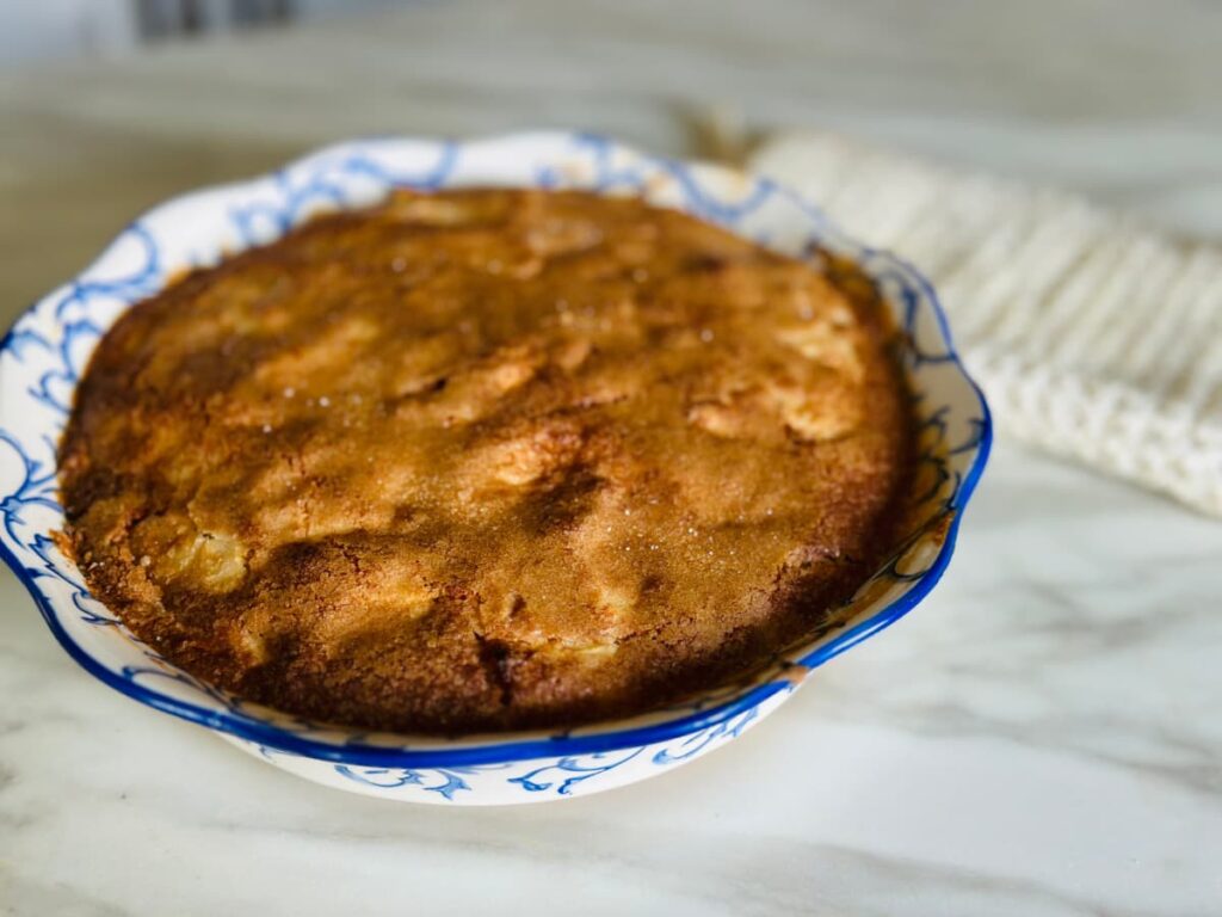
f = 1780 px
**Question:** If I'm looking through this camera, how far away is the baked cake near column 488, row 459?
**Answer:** 46.5 centimeters

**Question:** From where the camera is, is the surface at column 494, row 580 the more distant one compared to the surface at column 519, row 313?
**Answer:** No

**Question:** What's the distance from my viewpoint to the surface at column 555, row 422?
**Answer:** 47.8 centimeters

